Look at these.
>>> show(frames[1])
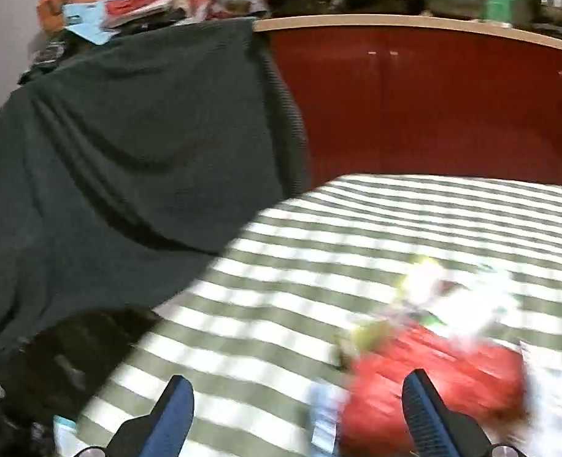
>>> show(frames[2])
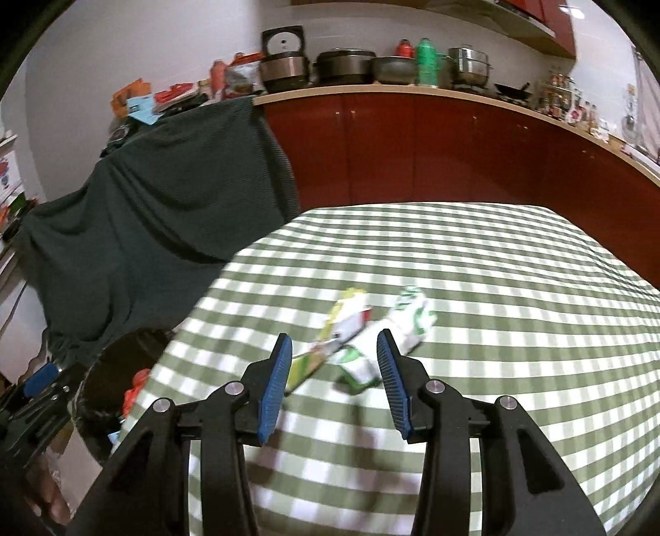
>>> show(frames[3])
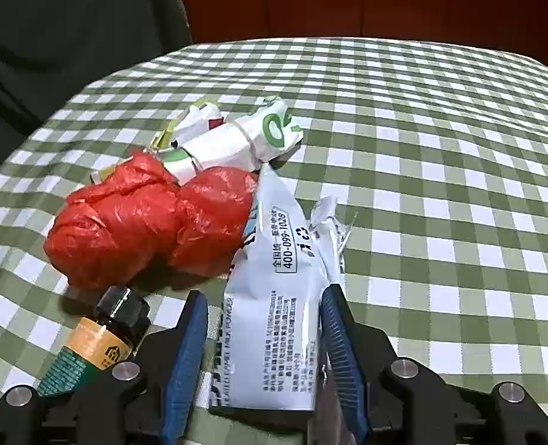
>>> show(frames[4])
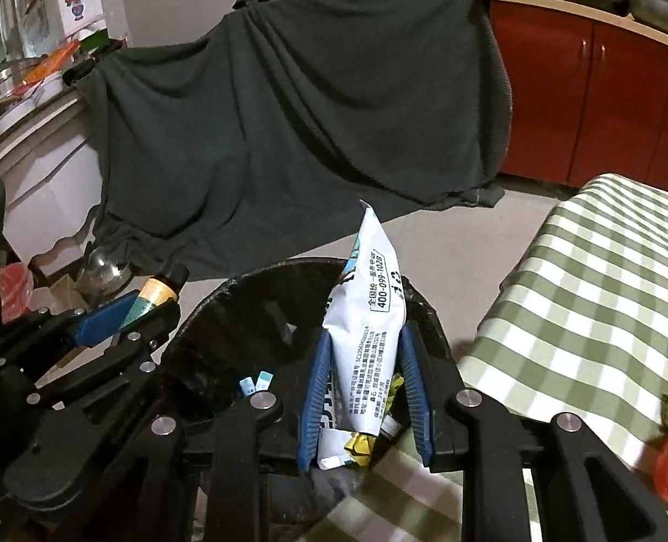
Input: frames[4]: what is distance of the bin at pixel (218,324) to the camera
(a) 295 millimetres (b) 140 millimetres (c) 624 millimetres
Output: a
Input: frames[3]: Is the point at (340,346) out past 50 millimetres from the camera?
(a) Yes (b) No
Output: a
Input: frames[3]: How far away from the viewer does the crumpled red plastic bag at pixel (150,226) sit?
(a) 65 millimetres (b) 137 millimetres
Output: b
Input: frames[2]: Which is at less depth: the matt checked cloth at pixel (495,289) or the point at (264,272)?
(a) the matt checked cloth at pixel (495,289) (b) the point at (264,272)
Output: a
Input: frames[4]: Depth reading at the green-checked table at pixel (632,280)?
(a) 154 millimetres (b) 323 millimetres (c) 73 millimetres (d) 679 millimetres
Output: a
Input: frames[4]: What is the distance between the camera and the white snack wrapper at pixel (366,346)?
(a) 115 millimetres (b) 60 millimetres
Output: a
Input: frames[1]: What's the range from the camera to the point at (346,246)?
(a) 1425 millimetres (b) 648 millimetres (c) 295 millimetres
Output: c
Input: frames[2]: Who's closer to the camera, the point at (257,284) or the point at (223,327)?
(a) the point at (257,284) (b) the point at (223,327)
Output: b
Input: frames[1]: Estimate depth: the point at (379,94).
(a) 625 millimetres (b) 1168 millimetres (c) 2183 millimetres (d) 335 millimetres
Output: b
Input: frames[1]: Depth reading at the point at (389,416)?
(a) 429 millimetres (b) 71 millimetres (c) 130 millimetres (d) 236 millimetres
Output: c
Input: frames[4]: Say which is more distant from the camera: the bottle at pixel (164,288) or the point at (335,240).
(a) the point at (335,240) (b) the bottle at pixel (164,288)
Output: a
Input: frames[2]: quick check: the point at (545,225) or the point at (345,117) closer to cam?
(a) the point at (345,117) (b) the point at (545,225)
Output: b
